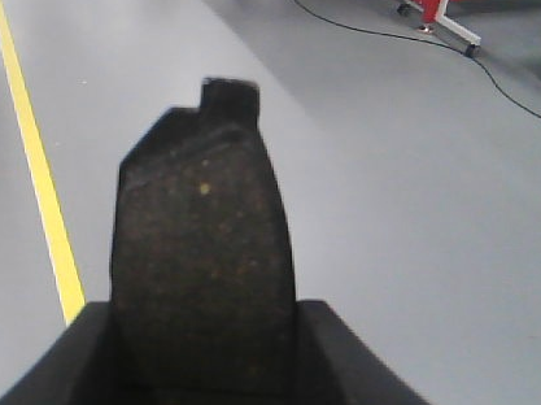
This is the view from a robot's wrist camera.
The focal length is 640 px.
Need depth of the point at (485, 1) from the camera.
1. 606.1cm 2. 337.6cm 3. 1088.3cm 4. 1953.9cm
2. 337.6cm
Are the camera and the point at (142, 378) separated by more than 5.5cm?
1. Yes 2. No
1. Yes
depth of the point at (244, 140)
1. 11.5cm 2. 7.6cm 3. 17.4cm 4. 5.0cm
1. 11.5cm
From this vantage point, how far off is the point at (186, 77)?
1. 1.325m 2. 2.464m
2. 2.464m
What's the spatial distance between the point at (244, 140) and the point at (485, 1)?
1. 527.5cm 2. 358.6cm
2. 358.6cm
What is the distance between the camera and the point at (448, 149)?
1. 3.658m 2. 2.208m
2. 2.208m
